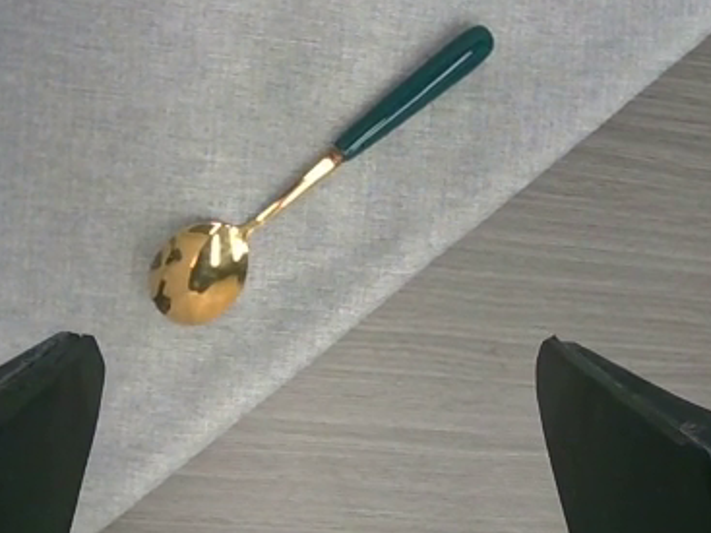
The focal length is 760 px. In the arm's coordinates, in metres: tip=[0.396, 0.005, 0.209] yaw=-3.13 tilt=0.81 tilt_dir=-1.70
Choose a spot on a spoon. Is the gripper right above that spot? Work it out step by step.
Spoon: at (198, 276)
Where the gripper would land: (259, 266)
Error right in the image ≈ -0.027 m
Error up in the image ≈ -0.002 m
Image right, in the arm's axes = (cos(yaw), sin(yaw)) = (cos(-3.13), sin(-3.13)) = (-1.000, -0.012)
Image up, in the arm's axes = (-sin(yaw), cos(yaw)) = (0.012, -1.000)
Move = error right × image right + error up × image up = -0.027 × (-1.000, -0.012) + (-0.002) × (0.012, -1.000) = (0.027, 0.002) m
Target = tip + move = (0.396, 0.005) + (0.027, 0.002) = (0.423, 0.007) m
Length of the move = √(0.027² + 0.002²) = 0.027 m
Lined up (within 0.02 m)? 0.027 ≥ 0.02, so no
